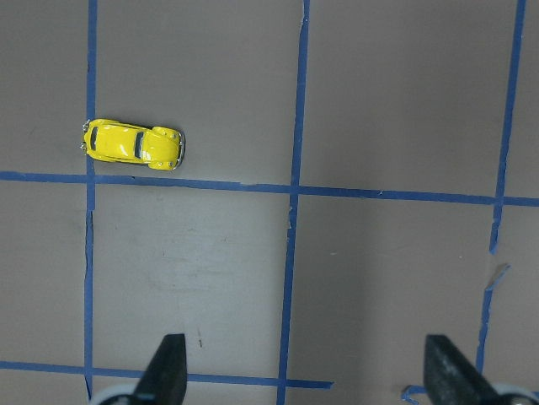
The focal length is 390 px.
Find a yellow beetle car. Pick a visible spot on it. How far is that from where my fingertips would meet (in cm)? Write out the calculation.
Where the fingertips would meet: pixel (302, 344), depth ≈ 16.0 cm
Yellow beetle car: pixel (109, 139), depth ≈ 42.2 cm
Ahead = object depth - fingertip depth = 42.2 - 16.0 = 26.2 cm
Right of the fingertips ≈ -18.7 cm
Down from the fingertips ≈ -12.7 cm
Straight-line distance = √(ahead² + right² + down²) = √(26.2² + (-18.7)² + (-12.7)²) = 34.6 cm
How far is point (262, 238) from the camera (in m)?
0.47
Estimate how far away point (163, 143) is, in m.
0.43
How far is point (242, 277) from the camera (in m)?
0.47
